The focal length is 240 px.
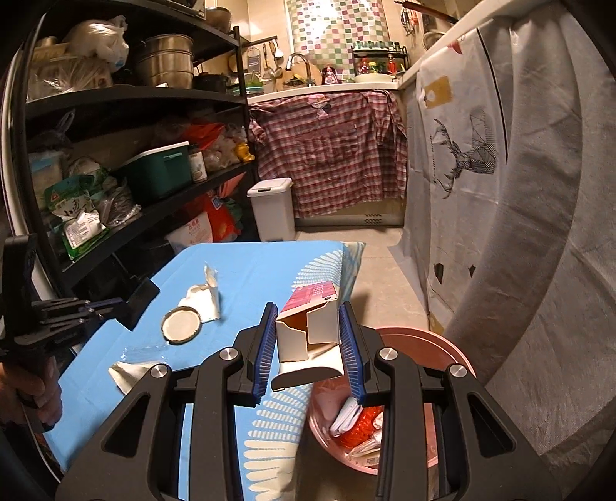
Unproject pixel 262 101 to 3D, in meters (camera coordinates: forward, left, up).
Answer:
(1.073, 0.245, 0.817)

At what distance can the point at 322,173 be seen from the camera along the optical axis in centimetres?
120.6

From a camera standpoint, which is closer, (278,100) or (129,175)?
(129,175)

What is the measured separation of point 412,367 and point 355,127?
47.84 inches

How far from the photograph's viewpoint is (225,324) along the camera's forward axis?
37.1cm

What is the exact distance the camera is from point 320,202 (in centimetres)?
127.8

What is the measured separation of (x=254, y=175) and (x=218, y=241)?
483 mm

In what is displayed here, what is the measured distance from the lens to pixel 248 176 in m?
1.246

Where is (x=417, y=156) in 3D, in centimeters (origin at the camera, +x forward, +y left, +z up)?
(79.6, -42.7, 37.3)

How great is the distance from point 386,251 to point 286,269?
30.12 inches

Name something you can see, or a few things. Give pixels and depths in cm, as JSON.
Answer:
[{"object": "carton", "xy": [308, 327], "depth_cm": 10.6}, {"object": "desk", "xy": [246, 269], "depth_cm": 51.7}]

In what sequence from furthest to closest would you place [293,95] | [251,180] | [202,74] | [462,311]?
[251,180]
[293,95]
[202,74]
[462,311]

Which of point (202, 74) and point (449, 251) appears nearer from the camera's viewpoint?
point (449, 251)

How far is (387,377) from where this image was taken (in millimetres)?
67

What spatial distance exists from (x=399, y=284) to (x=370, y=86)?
3.157 ft

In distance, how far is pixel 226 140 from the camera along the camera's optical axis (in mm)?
1111

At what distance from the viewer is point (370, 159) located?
43.95 inches

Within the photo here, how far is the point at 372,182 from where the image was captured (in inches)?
45.76
